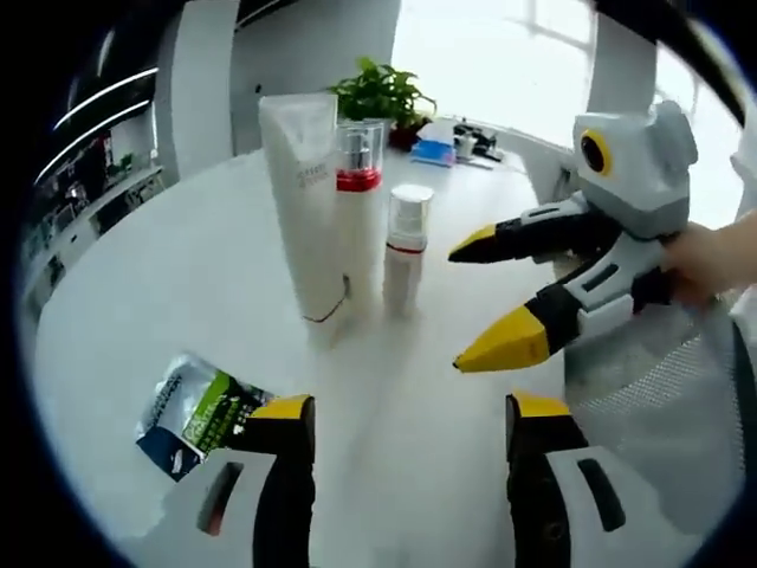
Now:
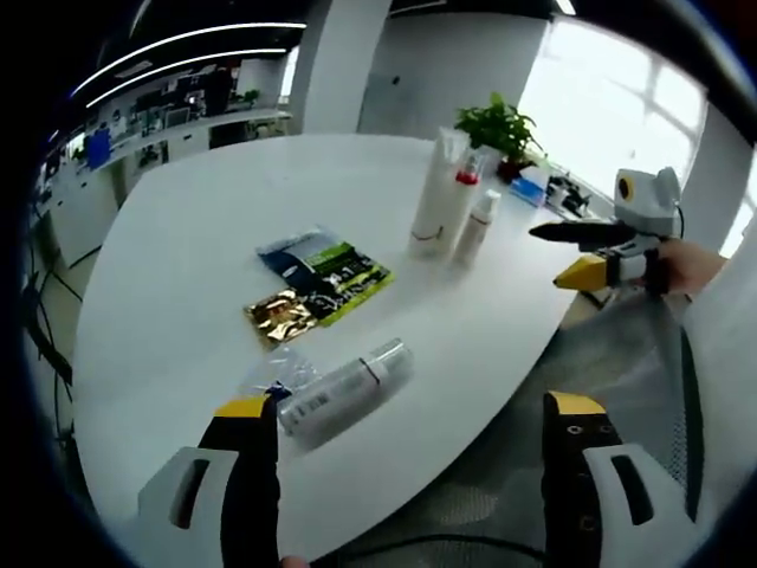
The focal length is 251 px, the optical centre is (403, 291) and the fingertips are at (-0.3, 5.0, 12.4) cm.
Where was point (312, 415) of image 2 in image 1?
out of view
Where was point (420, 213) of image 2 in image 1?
[298, 286]
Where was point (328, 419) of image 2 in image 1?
out of view
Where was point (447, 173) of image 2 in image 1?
[312, 187]
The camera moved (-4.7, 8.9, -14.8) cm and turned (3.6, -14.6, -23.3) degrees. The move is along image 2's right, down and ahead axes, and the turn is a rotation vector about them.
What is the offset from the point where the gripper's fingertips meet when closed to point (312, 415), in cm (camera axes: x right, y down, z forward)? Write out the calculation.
In image 1: out of view, so can't triangulate
Depth ~ 15.3 cm
Right of the camera ~ -6.4 cm
Down from the camera ~ 8.8 cm
From the fingertips = (right, down, depth) - fingertips = (-6.4, 8.8, 15.3) - (-0.3, 5.0, 12.4) = (-6.1, 3.8, 2.9) cm
If I closed now, would that point be between the fingertips? no
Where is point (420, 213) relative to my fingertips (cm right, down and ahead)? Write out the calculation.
In image 1: (298, 286)
Lens distortion: small
Without the rotation = (298, 286) rotated by (-3.6, 14.6, 23.3) degrees = (372, 275)
Shift in y = 275 - 213 = 62 px
Pixels from centre = 275 - 291 = -16 px
Depth = (focal length * move down - pixels from centre * move ahead) / shift = (251 * 8.9 - (-16) * (-14.8)) / 62 = (2233.9 - 236.8) / 62 = 1997.1 / 62 = 32.2 cm
Right of the camera ~ 2.2 cm
Down from the camera ~ -10.3 cm
From the fingertips = (right, down, depth) - fingertips = (2.2, -10.3, 32.2) - (-0.3, 5.0, 12.4) = (2.5, -15.3, 19.8) cm
If I closed now, would that point be between the fingertips? no
